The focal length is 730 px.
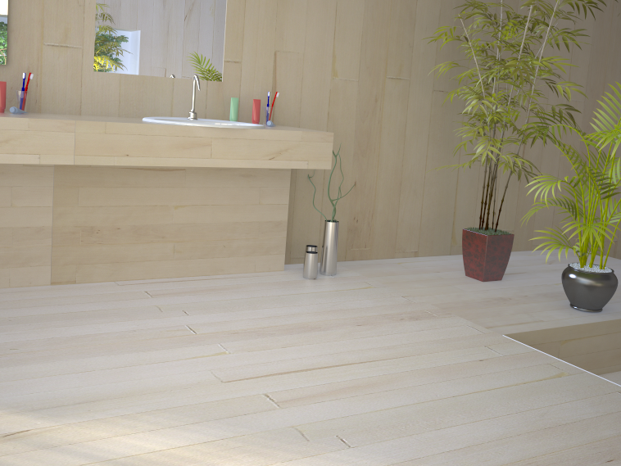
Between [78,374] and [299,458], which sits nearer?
[299,458]

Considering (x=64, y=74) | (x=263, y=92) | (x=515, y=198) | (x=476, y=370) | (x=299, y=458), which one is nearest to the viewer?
(x=299, y=458)

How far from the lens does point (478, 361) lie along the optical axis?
2741 millimetres

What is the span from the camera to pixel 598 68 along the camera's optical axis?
5.05m

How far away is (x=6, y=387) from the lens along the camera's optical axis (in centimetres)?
220

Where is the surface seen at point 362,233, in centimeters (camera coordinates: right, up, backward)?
(31, 0, -430)

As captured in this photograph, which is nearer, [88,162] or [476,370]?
[476,370]

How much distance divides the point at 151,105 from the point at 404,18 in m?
1.60

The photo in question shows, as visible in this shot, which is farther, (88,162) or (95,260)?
(95,260)

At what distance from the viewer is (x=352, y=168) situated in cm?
418

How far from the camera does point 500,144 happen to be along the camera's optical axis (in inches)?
157

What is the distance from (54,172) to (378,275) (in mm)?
1765

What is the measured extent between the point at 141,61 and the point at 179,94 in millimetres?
247

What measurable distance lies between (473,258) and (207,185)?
5.02 ft

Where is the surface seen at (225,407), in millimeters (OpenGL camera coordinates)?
(-252, -515, -2182)

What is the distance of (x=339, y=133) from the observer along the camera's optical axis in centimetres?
409

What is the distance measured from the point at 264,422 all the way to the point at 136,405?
1.25 feet

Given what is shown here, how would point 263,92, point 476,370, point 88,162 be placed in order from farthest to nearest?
point 263,92, point 88,162, point 476,370

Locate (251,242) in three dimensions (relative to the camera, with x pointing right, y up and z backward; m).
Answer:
(-0.31, -0.05, -3.79)

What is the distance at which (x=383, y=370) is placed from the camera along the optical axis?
2.58m

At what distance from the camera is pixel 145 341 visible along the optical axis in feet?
8.79

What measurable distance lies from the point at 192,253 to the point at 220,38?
1.09m

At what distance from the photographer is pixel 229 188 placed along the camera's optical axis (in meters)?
3.67
